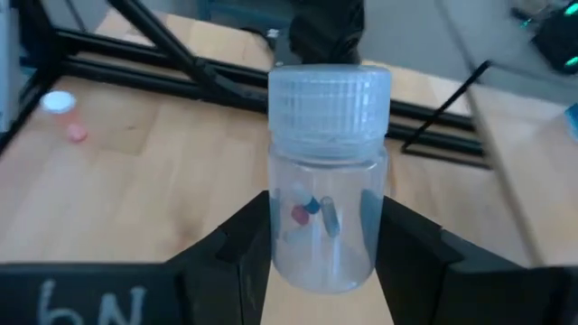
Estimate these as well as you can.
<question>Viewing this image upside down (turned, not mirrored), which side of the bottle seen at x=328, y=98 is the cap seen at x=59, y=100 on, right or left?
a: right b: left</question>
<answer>a</answer>
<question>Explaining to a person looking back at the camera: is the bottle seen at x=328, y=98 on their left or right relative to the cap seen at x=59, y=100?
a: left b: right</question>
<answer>a</answer>
